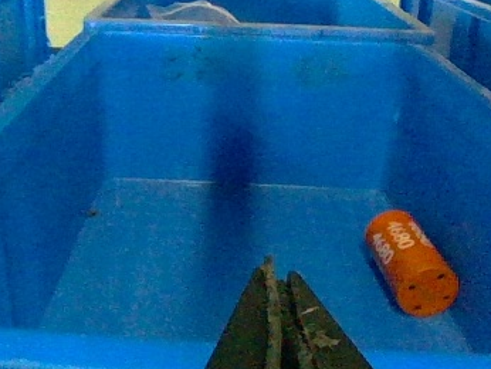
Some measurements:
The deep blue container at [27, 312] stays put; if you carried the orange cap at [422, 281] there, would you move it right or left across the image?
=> left
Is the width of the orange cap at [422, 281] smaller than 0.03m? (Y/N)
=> N
